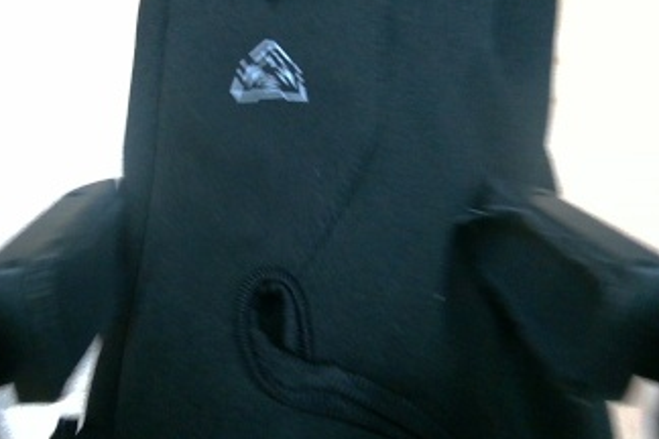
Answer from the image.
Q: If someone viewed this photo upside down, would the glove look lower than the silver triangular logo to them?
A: no
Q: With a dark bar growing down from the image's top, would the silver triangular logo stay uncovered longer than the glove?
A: no
